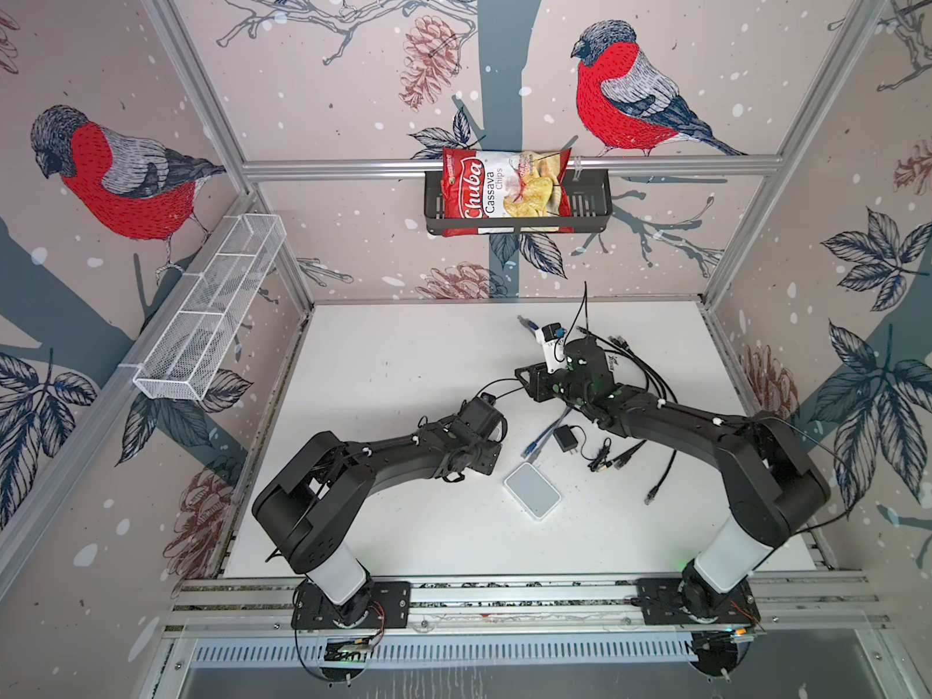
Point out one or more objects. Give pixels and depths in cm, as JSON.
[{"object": "aluminium base rail", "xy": [848, 601], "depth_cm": 75.8}, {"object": "black cable gold green plug", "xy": [614, 340], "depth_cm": 114.2}, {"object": "red cassava chips bag", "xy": [476, 182], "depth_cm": 90.7}]
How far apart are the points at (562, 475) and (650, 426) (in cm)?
34.1
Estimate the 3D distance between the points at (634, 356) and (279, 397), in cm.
93.0
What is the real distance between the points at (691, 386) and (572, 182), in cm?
57.9
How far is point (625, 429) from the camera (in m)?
0.66
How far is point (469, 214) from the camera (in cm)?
91.6
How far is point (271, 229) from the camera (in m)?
0.90
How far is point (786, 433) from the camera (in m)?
0.49
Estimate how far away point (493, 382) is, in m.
0.74
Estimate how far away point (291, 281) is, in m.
1.21
